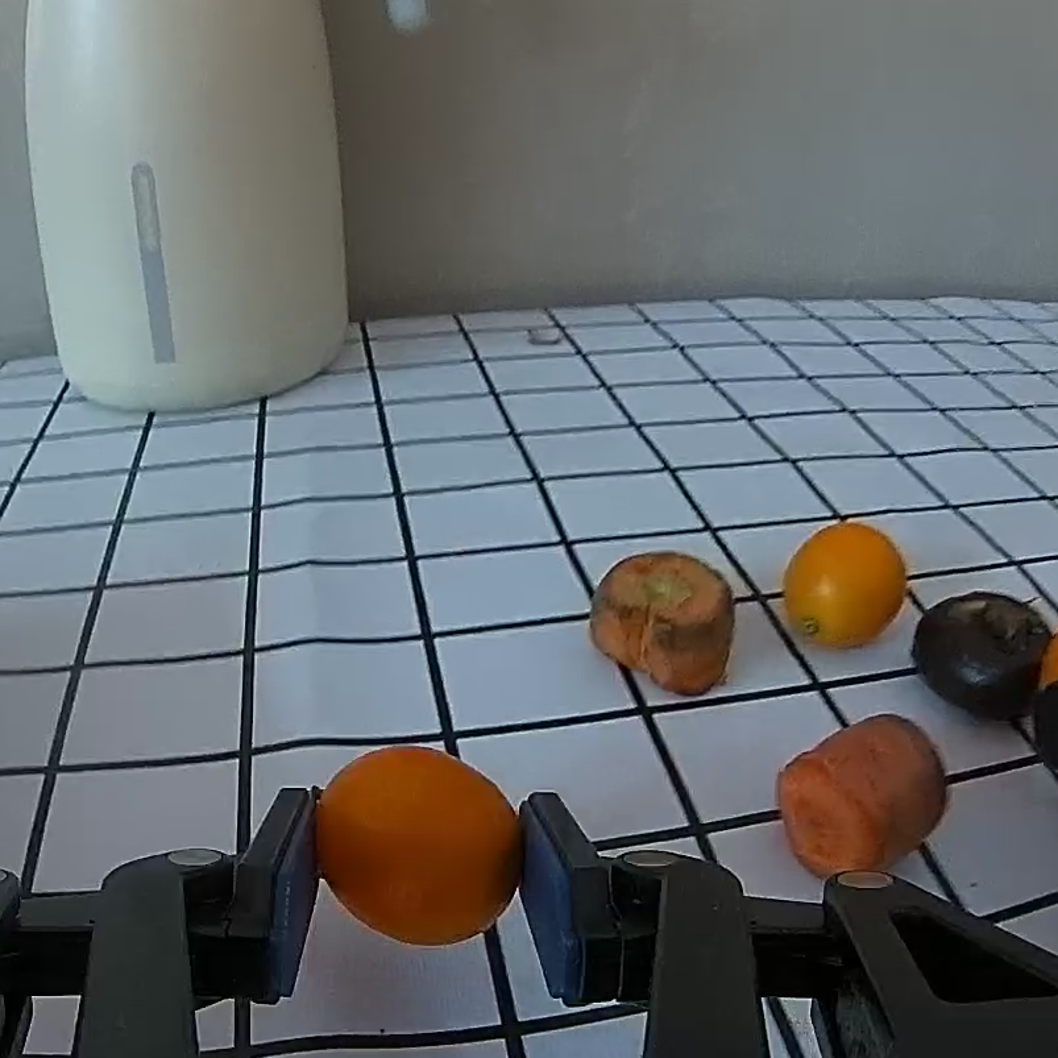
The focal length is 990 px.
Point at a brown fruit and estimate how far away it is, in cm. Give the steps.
Position in the image: (659, 612)
Opposite edges: (602, 580), (729, 651)
Apparent span = sqrt((729 - 602)^2 + (651 - 580)^2) = 145 px
Physical span: about 3.6 cm
Depth = focal length * physical span / apparent span = 990 * 3.6 / 145 = 24.6 cm
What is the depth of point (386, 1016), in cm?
16.6
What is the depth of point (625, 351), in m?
0.446
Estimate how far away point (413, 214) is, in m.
0.488
